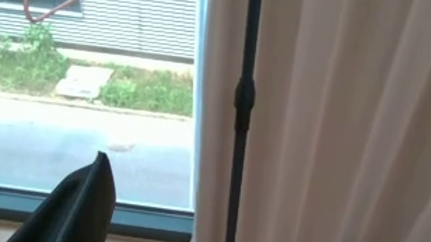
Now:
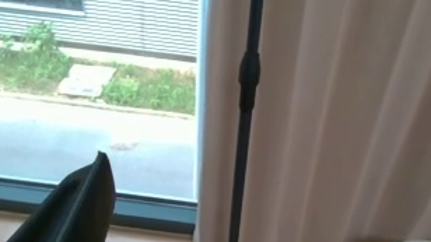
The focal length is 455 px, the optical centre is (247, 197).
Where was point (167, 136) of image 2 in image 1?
[164, 138]
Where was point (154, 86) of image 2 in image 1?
[151, 87]
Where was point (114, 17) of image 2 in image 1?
[112, 18]
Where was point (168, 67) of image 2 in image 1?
[166, 69]
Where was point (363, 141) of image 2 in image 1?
[361, 150]
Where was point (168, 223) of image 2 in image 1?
[165, 232]
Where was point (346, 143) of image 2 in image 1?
[344, 151]
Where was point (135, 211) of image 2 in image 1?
[133, 221]
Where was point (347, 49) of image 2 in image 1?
[346, 57]
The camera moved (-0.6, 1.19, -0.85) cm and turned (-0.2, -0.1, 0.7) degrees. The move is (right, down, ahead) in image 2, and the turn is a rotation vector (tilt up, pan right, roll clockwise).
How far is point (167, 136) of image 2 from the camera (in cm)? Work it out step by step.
In image 1: (164, 138)
Lens distortion: small
Without the rotation = (164, 138) rotated by (0.2, 0.1, -0.7) degrees = (164, 137)
Shift in x = 164 - 167 = -3 px, too small to triangulate
Estimated depth ≈ 138.8 cm
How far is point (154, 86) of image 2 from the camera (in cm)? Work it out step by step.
In image 1: (151, 87)
Lens distortion: small
Without the rotation = (151, 87) rotated by (0.2, 0.1, -0.7) degrees = (150, 87)
Shift in x = 150 - 154 = -4 px, too small to triangulate
Estimated depth ≈ 127.5 cm
